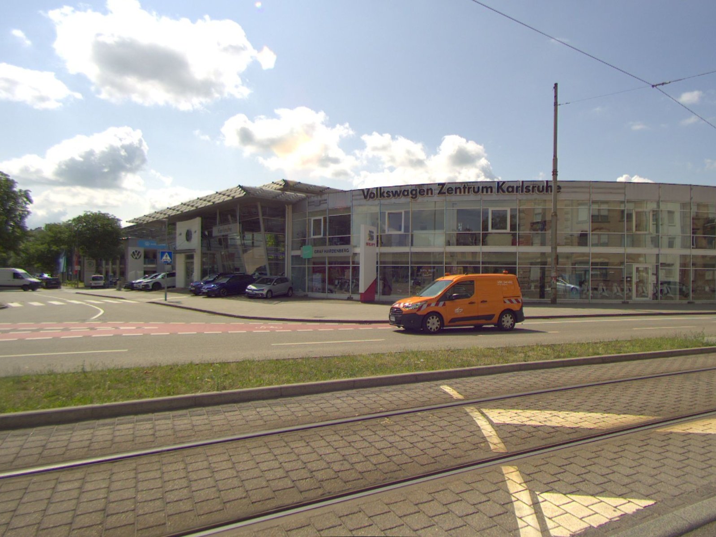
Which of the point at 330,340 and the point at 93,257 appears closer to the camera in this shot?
the point at 330,340

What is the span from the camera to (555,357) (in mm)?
7567

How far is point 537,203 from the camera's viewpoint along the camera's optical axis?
87.2ft

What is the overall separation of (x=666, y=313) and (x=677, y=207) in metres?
11.7

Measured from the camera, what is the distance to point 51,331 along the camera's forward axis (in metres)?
12.4

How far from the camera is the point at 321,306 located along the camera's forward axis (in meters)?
22.3

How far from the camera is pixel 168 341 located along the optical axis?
10615 mm

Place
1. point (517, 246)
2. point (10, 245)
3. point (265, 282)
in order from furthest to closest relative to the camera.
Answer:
point (10, 245)
point (265, 282)
point (517, 246)

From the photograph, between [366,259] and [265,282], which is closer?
[366,259]

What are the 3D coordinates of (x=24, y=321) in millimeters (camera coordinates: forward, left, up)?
(15094, 11217, -1711)

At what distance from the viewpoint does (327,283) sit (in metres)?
32.6

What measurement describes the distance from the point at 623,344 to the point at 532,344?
2.11 metres

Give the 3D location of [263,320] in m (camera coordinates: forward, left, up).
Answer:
(16.64, 3.56, -1.87)

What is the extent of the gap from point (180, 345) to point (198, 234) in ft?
103

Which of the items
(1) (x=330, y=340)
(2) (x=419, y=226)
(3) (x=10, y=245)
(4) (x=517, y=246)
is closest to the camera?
(1) (x=330, y=340)

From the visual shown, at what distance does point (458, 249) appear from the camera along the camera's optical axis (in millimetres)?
28024

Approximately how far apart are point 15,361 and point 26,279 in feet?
178

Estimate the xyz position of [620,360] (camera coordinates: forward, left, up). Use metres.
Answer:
(7.95, -4.80, -1.62)

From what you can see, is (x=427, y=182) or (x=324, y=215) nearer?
(x=427, y=182)

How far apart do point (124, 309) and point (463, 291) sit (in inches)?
590

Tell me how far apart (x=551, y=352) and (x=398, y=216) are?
2494cm

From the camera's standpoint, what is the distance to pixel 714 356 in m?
8.34

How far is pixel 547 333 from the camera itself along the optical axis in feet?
40.2
